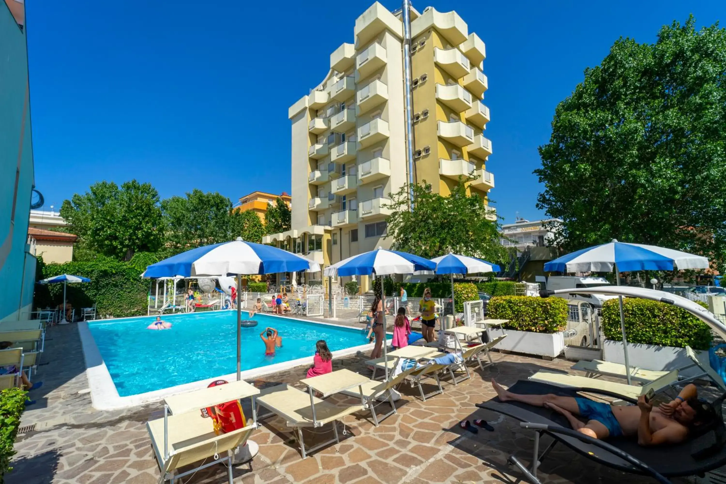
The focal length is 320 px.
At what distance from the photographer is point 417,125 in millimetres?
30125

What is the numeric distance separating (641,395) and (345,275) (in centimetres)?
399

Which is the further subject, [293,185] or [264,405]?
[293,185]

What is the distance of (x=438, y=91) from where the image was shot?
28516mm

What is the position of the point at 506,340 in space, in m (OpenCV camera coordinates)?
(4.03, 2.76, 9.10)

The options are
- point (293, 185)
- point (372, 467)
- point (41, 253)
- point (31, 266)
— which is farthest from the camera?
point (293, 185)

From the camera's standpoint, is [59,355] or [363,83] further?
[363,83]

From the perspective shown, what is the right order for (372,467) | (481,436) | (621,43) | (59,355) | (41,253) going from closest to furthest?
(372,467) → (481,436) → (59,355) → (621,43) → (41,253)

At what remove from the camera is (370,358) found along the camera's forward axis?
8844mm

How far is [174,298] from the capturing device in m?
21.2

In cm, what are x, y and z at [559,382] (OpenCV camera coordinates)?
(286, 205, 473)

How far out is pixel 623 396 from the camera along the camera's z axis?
4.29 m

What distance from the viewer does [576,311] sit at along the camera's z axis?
957 cm

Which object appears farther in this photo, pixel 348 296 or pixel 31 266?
pixel 348 296

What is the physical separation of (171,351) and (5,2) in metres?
11.4

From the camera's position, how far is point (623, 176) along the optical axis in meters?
17.8

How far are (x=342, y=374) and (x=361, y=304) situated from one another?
44.5 feet

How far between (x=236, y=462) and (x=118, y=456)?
160cm

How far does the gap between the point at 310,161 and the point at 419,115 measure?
46.3 ft

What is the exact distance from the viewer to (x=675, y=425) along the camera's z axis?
335 cm

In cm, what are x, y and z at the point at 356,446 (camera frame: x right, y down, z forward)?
(-9, 268, 426)

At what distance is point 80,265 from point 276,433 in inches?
843

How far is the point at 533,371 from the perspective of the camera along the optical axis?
24.0 ft
